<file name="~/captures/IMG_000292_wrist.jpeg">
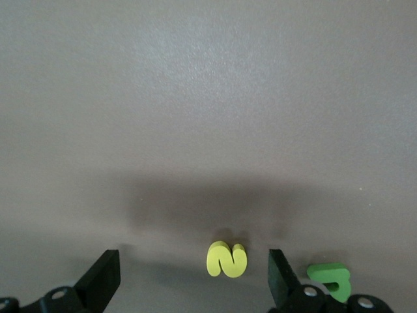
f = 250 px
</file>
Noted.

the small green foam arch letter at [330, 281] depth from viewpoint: 6.1 inches
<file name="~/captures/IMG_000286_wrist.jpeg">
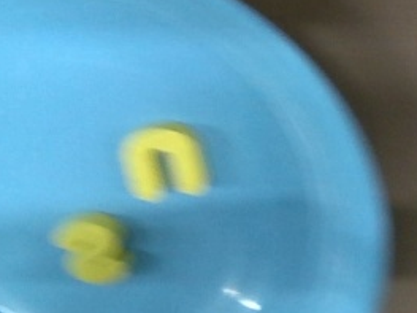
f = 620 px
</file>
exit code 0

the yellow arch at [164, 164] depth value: 8.1 inches
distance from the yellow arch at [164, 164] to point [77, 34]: 1.9 inches
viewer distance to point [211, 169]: 8.0 inches
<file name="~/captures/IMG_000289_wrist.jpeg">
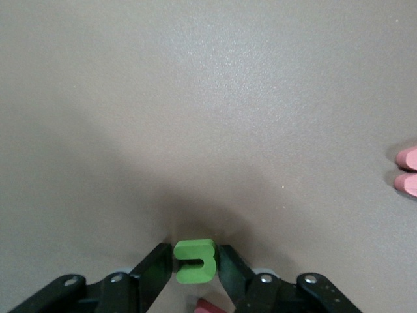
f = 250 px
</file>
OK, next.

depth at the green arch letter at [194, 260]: 6.0 inches
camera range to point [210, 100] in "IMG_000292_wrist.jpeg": 6.0 inches
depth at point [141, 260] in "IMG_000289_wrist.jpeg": 6.1 inches
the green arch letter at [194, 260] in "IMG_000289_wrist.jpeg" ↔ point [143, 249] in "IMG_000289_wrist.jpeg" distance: 1.3 inches
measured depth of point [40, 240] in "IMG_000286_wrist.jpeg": 8.9 inches
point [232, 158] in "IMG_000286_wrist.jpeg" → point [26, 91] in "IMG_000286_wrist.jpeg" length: 2.7 inches
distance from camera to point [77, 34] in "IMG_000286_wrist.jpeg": 7.5 inches
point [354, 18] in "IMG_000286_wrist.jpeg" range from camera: 7.2 inches
